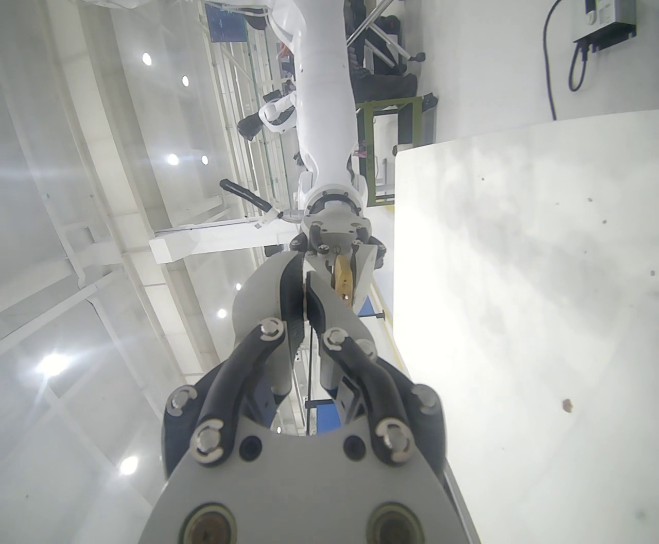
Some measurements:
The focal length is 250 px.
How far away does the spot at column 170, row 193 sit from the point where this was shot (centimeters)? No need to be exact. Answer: 394 centimeters
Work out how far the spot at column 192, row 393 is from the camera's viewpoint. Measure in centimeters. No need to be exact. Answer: 7 centimeters
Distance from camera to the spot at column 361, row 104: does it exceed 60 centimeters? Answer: yes
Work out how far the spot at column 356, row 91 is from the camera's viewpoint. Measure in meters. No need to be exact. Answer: 1.67 meters
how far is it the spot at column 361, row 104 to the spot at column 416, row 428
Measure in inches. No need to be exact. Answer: 75 inches
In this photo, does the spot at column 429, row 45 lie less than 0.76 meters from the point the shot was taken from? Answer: no
